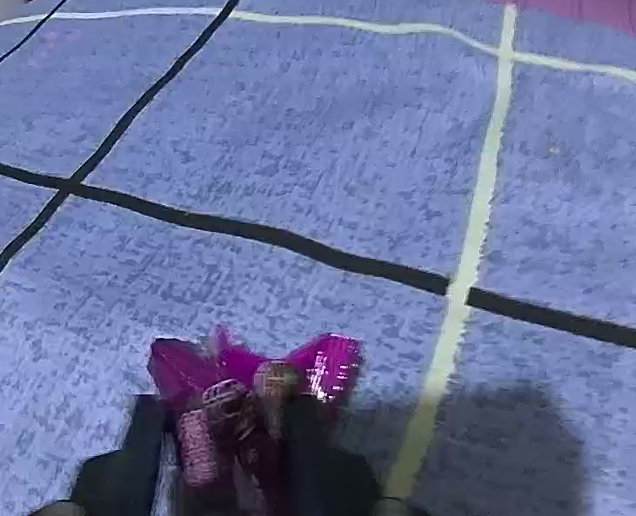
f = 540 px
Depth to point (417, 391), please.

~5.8 inches

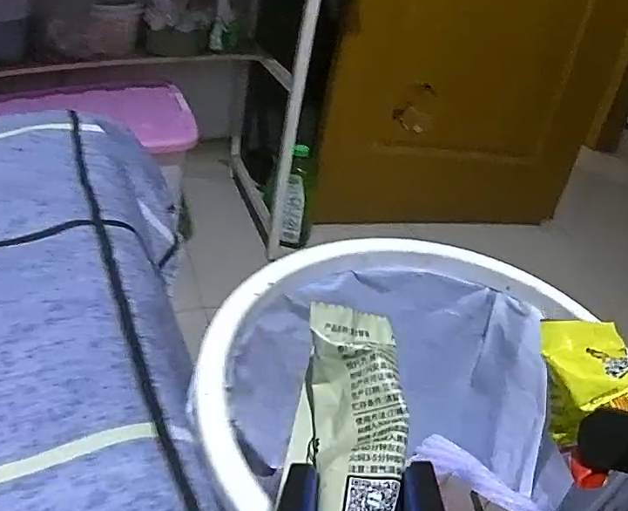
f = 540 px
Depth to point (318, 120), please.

~47.3 inches

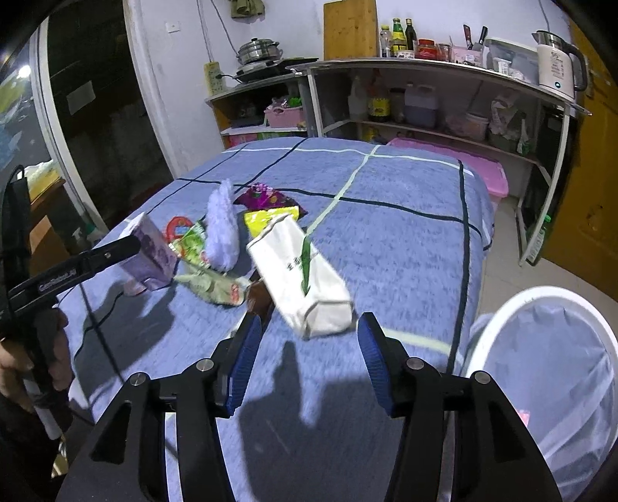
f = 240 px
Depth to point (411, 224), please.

~9.1 inches

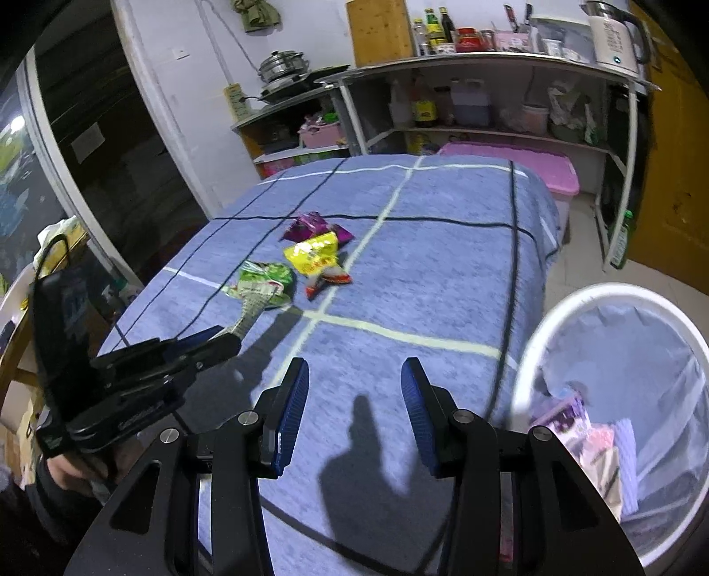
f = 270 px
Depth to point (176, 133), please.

~38.1 inches

